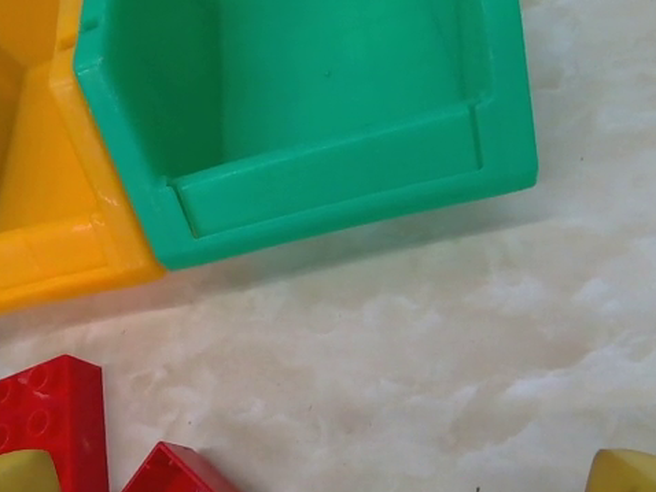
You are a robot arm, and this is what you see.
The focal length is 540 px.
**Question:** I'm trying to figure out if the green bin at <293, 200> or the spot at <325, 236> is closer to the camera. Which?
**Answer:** The green bin at <293, 200>

